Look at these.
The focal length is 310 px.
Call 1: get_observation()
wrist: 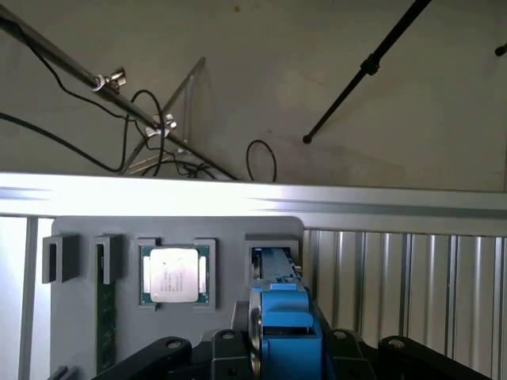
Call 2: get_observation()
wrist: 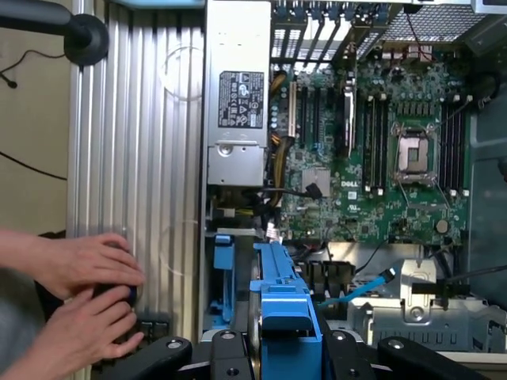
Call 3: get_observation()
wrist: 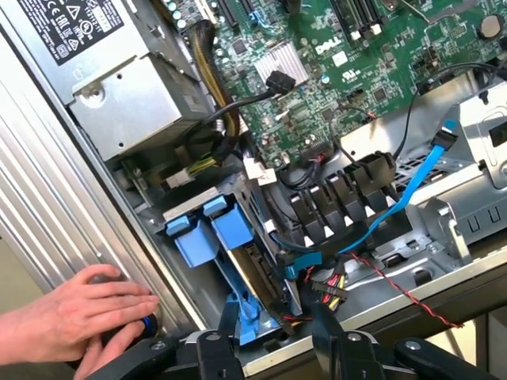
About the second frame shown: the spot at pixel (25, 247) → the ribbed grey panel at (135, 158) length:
0.204 metres.
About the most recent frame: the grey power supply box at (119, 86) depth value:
0.201 metres.
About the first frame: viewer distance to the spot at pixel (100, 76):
0.432 metres.
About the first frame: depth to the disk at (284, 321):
0.100 metres.
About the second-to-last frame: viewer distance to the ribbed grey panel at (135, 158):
0.527 metres.
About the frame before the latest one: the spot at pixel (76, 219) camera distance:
0.527 metres.
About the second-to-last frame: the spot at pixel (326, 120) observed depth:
0.500 metres.
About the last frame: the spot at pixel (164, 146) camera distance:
0.301 metres.
